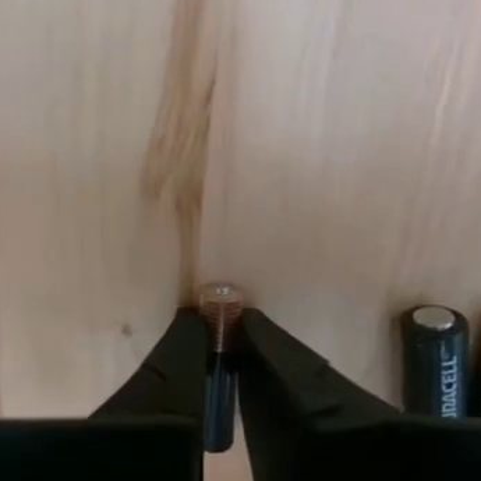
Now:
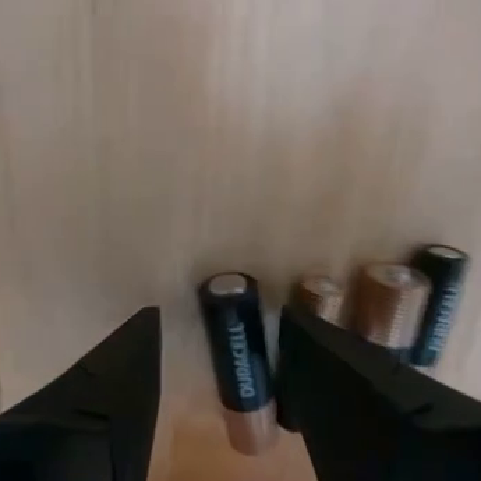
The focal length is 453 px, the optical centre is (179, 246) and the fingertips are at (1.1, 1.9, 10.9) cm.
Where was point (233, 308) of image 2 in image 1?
[442, 342]
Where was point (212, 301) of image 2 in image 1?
[415, 331]
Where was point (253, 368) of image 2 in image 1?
[459, 405]
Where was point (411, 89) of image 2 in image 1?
out of view
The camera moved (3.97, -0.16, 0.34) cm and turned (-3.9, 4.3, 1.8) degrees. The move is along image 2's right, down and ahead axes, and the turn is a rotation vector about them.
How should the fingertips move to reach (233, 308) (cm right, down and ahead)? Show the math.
Match in image 1: (442, 342)
Lens distortion: small
Without the rotation = (442, 342) rotated by (3.9, -4.3, -1.8) degrees = (398, 300)
Disparity in x = 398 − 233 = 165 px
Pixels from centre = 398 − 179 = 219 px
Depth = (focal length × move right − pixels from centre × move ahead) / disparity = (453 × 3.97 − 219 × 0.34) / 165 = (1798.41 − 74.46) / 165 = 1723.95 / 165 = 10.4 cm
Right of the camera = (x − centre x) × depth / focal length = (233 − 179) × 10.4 / 453 = 1.2 cm
Down from the camera = (y − centre y) × depth / focal length = (308 − 246) × 10.4 / 453 = 1.4 cm
Offset = (right, down, depth) − fingertips = (1.2, 1.4, 10.4) − (1.1, 1.9, 10.9) = (0.1, -0.5, -0.5) cm
Between the fingers? yes
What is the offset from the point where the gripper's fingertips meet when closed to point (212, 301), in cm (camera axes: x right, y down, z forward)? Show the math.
Match in image 1: (415, 331)
Lens distortion: small
Without the rotation = (415, 331) rotated by (3.9, -4.3, -1.8) degrees = (373, 290)
Disparity in x = 373 − 212 = 161 px
Pixels from centre = 373 − 179 = 194 px
Depth = (focal length × move right − pixels from centre × move ahead) / disparity = (453 × 3.97 − 194 × 0.34) / 161 = (1798.41 − 65.96) / 161 = 1732.45 / 161 = 10.8 cm
Right of the camera = (x − centre x) × depth / focal length = (212 − 179) × 10.8 / 453 = 0.8 cm
Down from the camera = (y − centre y) × depth / focal length = (301 − 246) × 10.8 / 453 = 1.3 cm
Offset = (right, down, depth) − fingertips = (0.8, 1.3, 10.8) − (1.1, 1.9, 10.9) = (-0.3, -0.6, -0.1) cm
Between the fingers? yes
